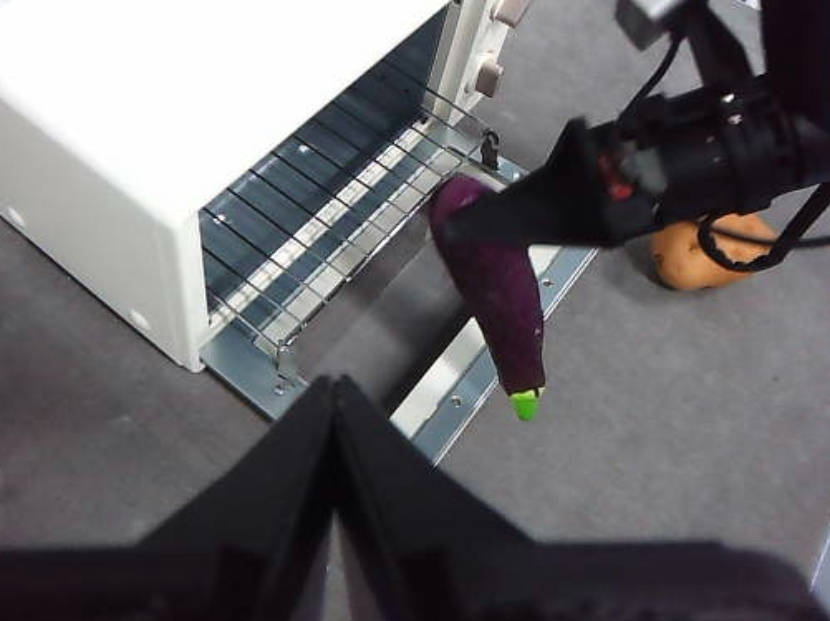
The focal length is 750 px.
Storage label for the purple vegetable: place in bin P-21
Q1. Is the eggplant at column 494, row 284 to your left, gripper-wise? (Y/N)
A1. N

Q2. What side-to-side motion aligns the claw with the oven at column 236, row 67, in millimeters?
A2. 53mm left

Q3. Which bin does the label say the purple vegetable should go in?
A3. The label says it should go in bin P-21.

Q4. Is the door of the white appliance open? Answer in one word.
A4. Yes

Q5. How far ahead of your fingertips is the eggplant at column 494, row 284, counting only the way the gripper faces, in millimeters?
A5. 258mm

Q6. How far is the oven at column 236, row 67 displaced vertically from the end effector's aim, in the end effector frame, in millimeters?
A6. 21mm up

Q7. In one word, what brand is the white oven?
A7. Unknown

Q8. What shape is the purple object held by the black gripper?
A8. It is long and rounded, tapering toward the green end.

